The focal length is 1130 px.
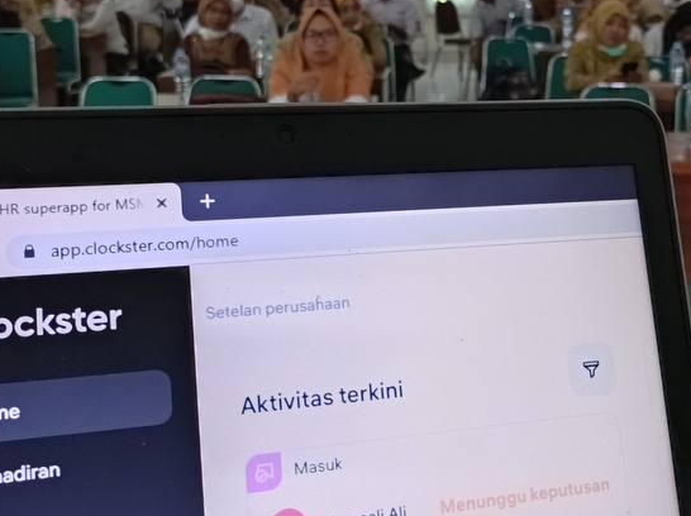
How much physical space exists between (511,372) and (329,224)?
14 centimetres

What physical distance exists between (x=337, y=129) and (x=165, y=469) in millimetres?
212

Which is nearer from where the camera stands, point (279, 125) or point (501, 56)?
point (279, 125)

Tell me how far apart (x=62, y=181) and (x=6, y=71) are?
6.96 metres

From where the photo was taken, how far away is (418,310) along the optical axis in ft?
2.15

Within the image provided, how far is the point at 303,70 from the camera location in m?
5.28

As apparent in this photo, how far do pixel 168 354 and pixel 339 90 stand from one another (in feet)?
15.4

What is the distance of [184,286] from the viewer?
2.06 ft

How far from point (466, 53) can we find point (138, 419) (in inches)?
494

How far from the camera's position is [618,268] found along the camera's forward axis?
27.0 inches

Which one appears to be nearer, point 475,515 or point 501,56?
point 475,515

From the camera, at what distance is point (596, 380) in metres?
0.67

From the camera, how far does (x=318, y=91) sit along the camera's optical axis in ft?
17.1

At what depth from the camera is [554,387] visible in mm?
665

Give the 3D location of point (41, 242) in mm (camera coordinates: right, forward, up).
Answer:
(-159, 619, 9)

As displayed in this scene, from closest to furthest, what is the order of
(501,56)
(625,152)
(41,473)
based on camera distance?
(41,473), (625,152), (501,56)

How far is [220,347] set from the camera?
623 millimetres

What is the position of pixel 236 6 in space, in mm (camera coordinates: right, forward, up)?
(-716, 7455, 1653)

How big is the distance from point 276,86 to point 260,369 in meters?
4.73

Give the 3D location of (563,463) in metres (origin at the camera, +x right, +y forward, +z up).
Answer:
(0.13, 0.66, -0.12)

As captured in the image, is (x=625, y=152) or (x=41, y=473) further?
(x=625, y=152)

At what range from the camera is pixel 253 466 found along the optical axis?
0.62m

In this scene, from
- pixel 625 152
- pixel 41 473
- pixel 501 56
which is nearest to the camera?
pixel 41 473
